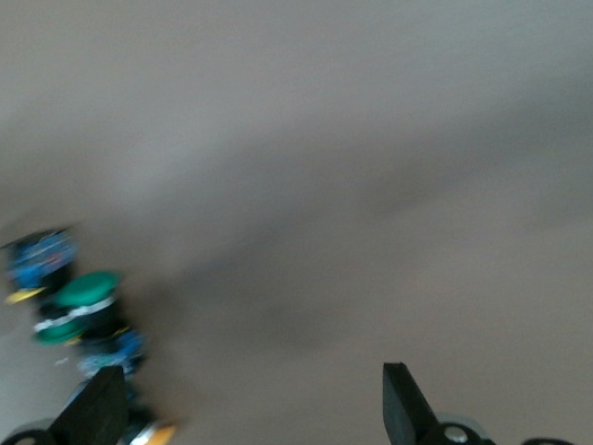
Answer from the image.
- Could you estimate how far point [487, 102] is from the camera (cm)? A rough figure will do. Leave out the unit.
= 24
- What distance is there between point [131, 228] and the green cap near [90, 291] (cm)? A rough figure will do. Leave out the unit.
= 5
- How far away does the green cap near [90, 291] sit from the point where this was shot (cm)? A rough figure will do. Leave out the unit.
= 29
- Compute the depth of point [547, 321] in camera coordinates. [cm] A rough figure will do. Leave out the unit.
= 26
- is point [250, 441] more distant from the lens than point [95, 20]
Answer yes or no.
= Yes.
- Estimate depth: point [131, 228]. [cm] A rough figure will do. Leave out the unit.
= 31
